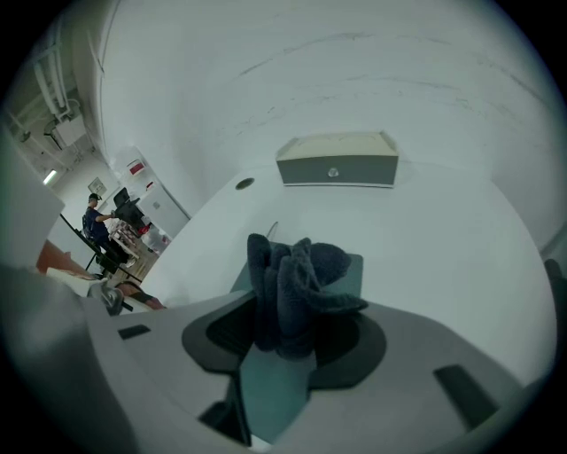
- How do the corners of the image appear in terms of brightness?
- Dark, with heavy vignetting
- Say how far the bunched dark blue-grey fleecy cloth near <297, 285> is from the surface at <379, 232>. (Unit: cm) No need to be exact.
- 15 cm
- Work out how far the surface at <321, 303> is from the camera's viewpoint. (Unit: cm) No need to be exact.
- 8 cm
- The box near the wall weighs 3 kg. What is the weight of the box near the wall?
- 3 kg
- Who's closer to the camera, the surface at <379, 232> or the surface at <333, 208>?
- the surface at <379, 232>
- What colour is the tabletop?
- White
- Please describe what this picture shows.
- A gripper holds a bunched, dark fleecy cloth over a white table with a grey box near the wall, while a person is visible in the room in the background at the left.
